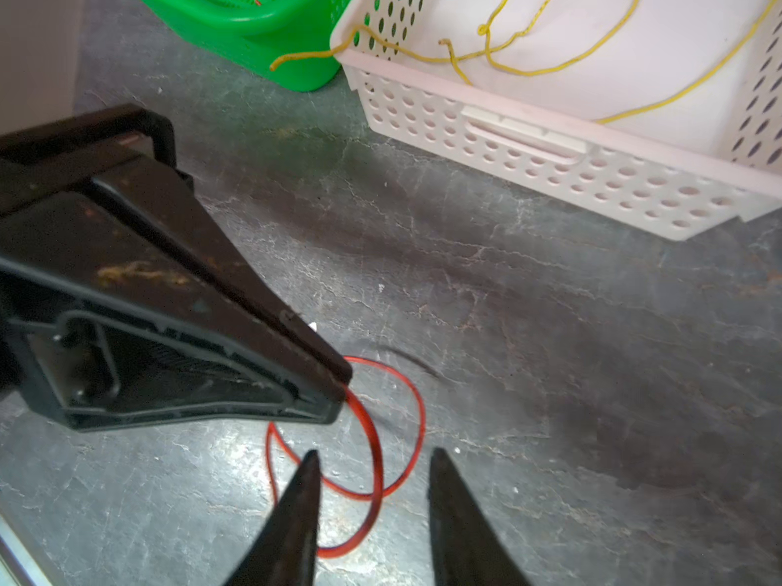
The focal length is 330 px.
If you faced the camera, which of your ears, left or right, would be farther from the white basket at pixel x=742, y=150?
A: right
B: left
A: right
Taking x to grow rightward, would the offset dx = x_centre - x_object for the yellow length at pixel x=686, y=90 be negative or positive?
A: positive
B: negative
B: negative
